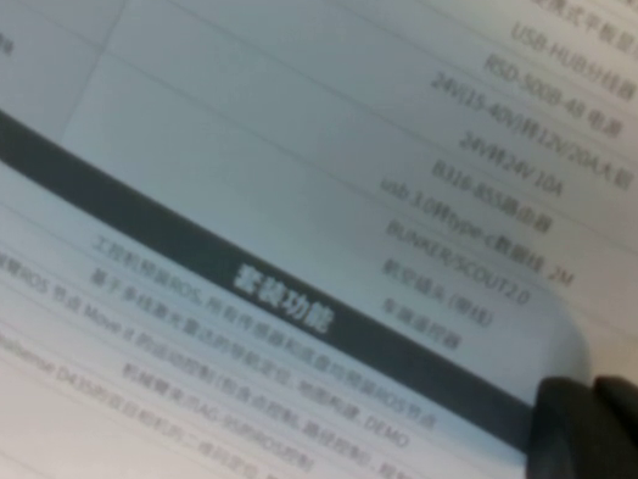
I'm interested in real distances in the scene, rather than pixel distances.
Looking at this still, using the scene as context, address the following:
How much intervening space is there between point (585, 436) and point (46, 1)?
0.350 feet

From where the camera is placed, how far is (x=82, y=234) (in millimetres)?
126

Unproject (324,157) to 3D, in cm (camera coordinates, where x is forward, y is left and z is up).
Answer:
(12.1, -0.1, 1.3)

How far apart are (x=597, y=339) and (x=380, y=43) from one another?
5.9 cm

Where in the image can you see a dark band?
(212, 276)

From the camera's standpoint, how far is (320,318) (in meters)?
0.12

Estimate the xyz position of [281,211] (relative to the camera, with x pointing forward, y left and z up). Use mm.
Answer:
(123, 6, 5)

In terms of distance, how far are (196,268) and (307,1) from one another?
48mm

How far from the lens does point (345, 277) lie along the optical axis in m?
0.12

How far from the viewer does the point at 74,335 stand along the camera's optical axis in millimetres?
128

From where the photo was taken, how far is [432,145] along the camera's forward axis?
0.12 meters

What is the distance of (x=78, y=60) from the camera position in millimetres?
124

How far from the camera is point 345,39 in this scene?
0.12 meters

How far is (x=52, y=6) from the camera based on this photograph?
0.12m
